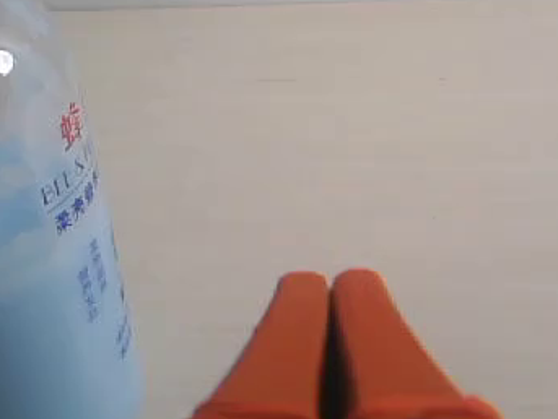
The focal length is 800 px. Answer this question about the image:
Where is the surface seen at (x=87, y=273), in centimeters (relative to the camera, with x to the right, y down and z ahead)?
(-6.6, 2.2, 28.8)

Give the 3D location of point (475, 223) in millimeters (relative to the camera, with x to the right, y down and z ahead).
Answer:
(106, 8, 432)

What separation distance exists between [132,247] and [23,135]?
19.6cm

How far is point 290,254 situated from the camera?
0.424 metres

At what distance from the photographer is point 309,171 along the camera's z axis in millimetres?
481

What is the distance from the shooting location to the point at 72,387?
0.302 metres

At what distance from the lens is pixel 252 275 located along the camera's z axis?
414 mm

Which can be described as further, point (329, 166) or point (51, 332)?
point (329, 166)

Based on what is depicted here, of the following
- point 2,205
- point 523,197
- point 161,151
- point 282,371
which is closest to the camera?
point 282,371

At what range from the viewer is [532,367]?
0.354 metres

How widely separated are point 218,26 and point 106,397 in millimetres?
399

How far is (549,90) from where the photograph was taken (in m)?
0.535

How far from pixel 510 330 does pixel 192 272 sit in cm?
15.8

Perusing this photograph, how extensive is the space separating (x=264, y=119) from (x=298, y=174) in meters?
0.069

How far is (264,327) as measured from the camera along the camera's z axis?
3.98 inches

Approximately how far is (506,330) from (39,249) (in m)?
0.214

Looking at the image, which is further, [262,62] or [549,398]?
[262,62]

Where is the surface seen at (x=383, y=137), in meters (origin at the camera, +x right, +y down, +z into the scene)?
(0.066, -0.045, 0.503)

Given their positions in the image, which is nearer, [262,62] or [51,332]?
[51,332]

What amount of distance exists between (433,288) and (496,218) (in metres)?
0.066

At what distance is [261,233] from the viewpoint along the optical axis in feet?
1.440

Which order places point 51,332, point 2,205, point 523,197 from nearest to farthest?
point 2,205, point 51,332, point 523,197

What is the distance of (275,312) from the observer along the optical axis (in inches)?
4.11
